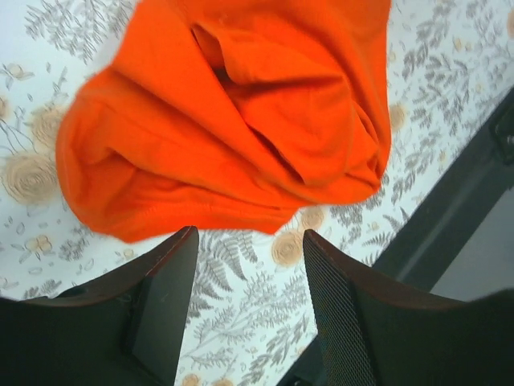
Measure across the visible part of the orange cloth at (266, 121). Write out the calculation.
Real span ≈ 29.4 cm
Edge pixels: (63, 121), (388, 121)
Apparent span = 388 - 63 = 325 px
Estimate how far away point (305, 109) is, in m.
0.23
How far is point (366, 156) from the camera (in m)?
0.30
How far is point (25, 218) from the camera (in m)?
0.24
